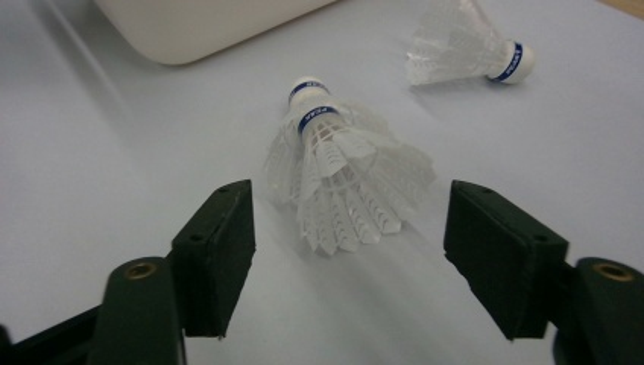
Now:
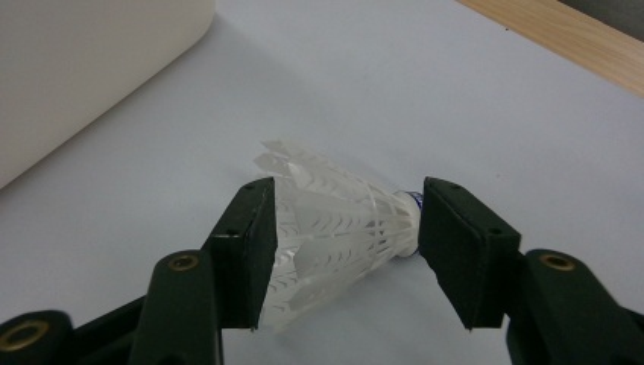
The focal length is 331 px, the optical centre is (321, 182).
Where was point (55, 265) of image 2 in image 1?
[303, 58]
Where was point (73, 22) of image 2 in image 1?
out of view
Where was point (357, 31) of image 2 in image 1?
out of view
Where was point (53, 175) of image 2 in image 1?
[300, 26]
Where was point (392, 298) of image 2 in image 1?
[488, 102]
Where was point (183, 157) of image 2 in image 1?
[368, 29]
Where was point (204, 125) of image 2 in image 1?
[379, 18]
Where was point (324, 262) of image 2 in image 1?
[451, 69]
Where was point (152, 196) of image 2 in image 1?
[351, 41]
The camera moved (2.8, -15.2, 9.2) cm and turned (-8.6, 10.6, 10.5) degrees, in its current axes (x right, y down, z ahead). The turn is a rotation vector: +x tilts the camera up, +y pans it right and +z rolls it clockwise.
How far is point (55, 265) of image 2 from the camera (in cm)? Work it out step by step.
Same point in image 1: (303, 58)
Lens distortion: small
Without the rotation = (303, 58) rotated by (8.6, -10.6, -10.5) degrees = (207, 4)
Disparity in y = 4 - 265 = -261 px
Pixels from centre = 4 - 182 = -178 px
Depth = (focal length · move down - pixels from centre · move ahead) / disparity = (331 · (-15.2) - (-178) · 9.2) / (-261) = (-5031.2 - (-1637.6)) / (-261) = -3393.6 / (-261) = 13.0 cm
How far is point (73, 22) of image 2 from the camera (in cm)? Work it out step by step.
Same point in image 1: out of view, so can't triangulate
Depth by eye ≈ 11.6 cm
